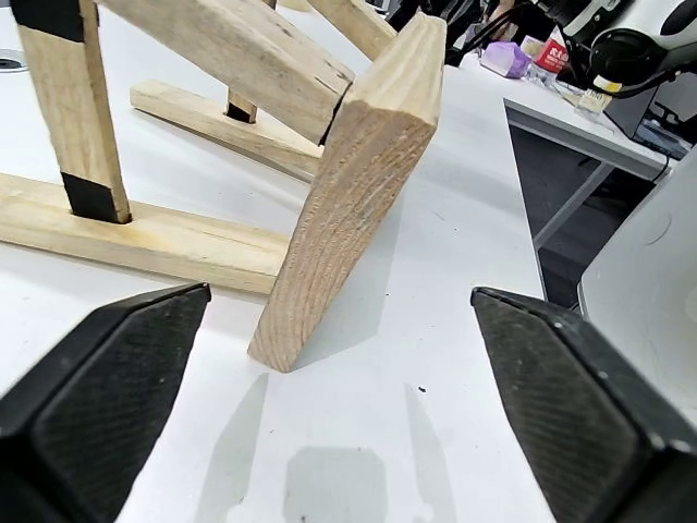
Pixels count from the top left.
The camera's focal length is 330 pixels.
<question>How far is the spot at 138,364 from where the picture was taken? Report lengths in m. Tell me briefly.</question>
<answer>Measured from the camera, the spot at 138,364 is 0.068 m away.</answer>
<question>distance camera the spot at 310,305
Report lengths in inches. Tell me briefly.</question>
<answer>The spot at 310,305 is at a depth of 5.6 in.</answer>
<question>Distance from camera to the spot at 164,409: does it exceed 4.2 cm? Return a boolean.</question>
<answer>True</answer>
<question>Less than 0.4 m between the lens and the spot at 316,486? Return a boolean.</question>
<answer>True</answer>
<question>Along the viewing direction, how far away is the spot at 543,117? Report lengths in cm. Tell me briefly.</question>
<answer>The distance between the lens and the spot at 543,117 is 79.8 cm.</answer>
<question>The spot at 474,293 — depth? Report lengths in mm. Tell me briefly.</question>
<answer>The spot at 474,293 has a depth from the camera of 99 mm.</answer>
